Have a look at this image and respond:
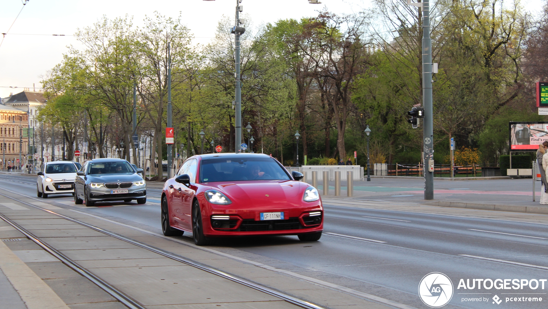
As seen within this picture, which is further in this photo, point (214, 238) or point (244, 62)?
point (244, 62)

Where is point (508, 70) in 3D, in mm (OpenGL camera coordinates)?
(21292, 7606, -55188)

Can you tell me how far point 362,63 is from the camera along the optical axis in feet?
189

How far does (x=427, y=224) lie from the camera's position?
13.8 meters

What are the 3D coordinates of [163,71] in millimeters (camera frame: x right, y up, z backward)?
(-9176, 6902, -50469)

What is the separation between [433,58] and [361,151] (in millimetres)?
18508

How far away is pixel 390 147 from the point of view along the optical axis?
60.3 metres

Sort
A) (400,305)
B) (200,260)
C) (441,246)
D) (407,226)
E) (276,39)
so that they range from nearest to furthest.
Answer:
1. (400,305)
2. (200,260)
3. (441,246)
4. (407,226)
5. (276,39)

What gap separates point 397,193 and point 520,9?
33947 millimetres

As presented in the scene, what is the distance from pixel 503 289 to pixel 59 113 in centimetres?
6294

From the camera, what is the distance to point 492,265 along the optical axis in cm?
790

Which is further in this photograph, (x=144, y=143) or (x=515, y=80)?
(x=144, y=143)

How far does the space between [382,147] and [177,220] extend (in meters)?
50.7

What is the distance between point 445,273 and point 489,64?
5190cm

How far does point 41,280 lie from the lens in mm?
6887

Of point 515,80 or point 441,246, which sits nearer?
point 441,246

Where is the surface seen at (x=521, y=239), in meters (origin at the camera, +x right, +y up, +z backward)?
(4.44, -1.52, -10.91)

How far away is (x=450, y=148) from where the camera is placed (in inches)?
1943

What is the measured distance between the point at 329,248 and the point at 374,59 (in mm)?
53313

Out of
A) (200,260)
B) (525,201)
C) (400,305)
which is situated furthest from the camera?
(525,201)

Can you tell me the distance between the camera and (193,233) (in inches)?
407

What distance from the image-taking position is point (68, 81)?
188ft

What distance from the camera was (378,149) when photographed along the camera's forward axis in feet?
195
